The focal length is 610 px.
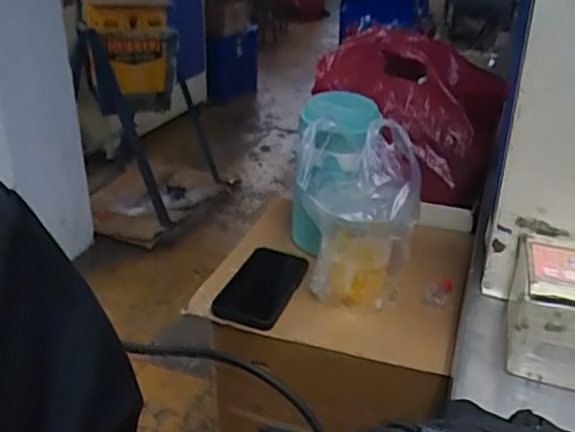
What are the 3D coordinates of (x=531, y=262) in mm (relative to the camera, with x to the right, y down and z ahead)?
(218, 42, 543)

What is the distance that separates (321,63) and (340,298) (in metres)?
0.427

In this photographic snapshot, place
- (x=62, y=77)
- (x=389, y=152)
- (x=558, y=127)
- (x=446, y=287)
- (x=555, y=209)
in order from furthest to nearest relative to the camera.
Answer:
1. (x=62, y=77)
2. (x=446, y=287)
3. (x=389, y=152)
4. (x=555, y=209)
5. (x=558, y=127)

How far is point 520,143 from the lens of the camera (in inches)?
22.68

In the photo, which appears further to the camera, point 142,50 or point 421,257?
point 142,50

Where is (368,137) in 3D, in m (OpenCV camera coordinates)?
(0.094, -0.092, 0.712)

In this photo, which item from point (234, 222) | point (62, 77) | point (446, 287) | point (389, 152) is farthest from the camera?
point (234, 222)

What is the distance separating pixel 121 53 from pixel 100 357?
188.8 cm

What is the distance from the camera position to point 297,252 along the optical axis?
2.933 ft

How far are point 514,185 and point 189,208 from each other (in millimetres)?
1937

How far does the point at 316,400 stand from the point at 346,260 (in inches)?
6.76

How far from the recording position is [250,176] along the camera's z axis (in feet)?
9.274

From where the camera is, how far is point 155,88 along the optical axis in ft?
7.344

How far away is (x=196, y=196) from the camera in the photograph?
249.4cm

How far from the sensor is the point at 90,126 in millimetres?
2747

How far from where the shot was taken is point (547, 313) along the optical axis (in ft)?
1.628

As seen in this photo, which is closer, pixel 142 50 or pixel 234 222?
pixel 142 50

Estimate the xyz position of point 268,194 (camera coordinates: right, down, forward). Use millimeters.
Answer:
(-80, -94, 2616)

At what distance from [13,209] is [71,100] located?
1.701 metres

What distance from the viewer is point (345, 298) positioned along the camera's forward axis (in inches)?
30.08

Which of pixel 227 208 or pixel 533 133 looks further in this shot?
pixel 227 208

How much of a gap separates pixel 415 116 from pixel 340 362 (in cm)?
43.4

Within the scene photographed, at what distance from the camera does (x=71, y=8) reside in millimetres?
2156
